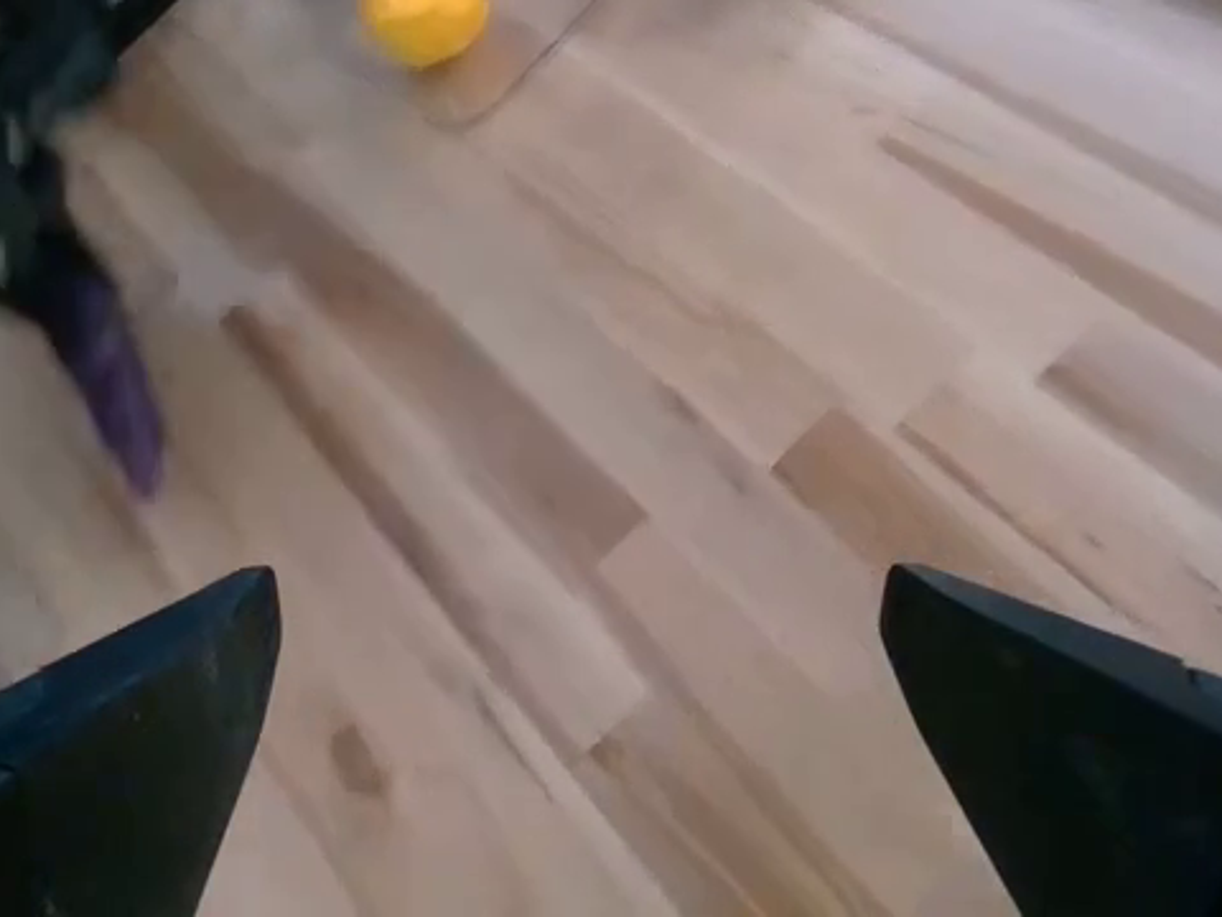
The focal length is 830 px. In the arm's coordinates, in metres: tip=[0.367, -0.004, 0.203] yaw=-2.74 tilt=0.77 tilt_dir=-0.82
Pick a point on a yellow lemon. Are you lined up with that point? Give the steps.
Yellow lemon: pixel (434, 42)
Where the gripper would land if lowered straight down: (735, 704)
Gap right in the image ≈ -0.110 m
Gap up in the image ≈ 0.303 m
Image right, in the arm's axes = (cos(yaw), sin(yaw)) = (cos(-2.74), sin(-2.74)) = (-0.920, -0.391)
Image up, in the arm's axes = (-sin(yaw), cos(yaw)) = (0.391, -0.920)
Move = gap right · image right + gap up · image up = -0.110 · (-0.920, -0.391) + 0.303 · (0.391, -0.920) = (0.220, -0.236) m
Goal = tip + move = (0.367, -0.004) + (0.220, -0.236) = (0.587, -0.240) m
Length of the move = √(0.220² + (-0.236)²) = 0.323 m
Lined up (within 0.02 m)? 0.323 ≥ 0.02, so no
